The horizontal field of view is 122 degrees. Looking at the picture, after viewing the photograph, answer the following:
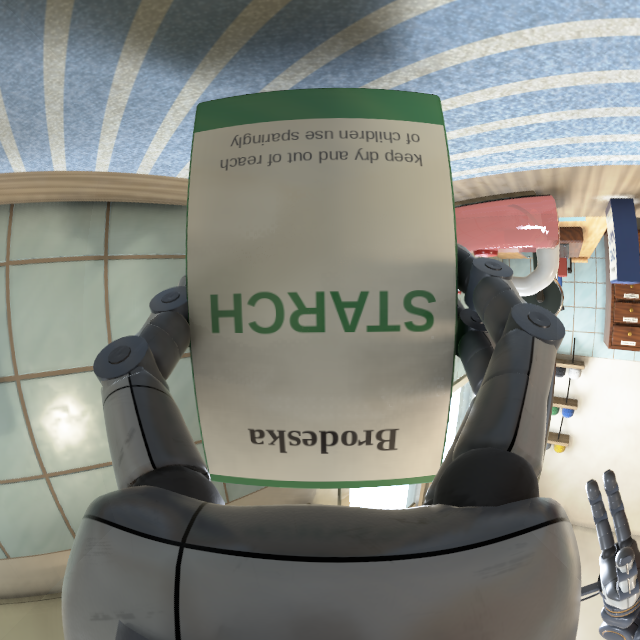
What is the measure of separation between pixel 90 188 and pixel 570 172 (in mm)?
560

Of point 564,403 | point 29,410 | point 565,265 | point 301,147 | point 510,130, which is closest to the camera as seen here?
point 301,147

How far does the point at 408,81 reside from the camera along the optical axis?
0.122m

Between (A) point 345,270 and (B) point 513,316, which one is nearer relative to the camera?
(B) point 513,316

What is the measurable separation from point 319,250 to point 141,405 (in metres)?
0.071

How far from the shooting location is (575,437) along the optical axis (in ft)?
4.465

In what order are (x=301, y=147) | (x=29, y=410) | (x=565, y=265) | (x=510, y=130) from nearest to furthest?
(x=301, y=147)
(x=510, y=130)
(x=29, y=410)
(x=565, y=265)

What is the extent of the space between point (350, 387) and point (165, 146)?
0.215m

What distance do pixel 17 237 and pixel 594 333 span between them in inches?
90.82

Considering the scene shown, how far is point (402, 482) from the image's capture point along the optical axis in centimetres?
10.8

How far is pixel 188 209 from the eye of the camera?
98 mm

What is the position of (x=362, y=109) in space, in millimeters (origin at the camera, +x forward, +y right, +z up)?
(92, 16, 78)

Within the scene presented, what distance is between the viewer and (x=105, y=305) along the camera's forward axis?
341 millimetres

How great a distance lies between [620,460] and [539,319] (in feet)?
7.607

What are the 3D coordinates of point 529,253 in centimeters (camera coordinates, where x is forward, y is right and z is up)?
(95.8, 81.4, 25.8)

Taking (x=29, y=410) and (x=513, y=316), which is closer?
(x=513, y=316)

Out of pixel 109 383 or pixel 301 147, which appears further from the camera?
pixel 301 147

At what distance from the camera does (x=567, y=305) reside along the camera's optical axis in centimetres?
141.2

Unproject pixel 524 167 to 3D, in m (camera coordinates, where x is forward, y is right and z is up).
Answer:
(0.208, 0.188, 0.140)

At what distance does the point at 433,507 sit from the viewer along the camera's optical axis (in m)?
0.037

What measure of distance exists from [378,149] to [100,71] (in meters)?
0.142

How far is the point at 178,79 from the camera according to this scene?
4.29 inches

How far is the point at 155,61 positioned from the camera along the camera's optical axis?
9.0 centimetres
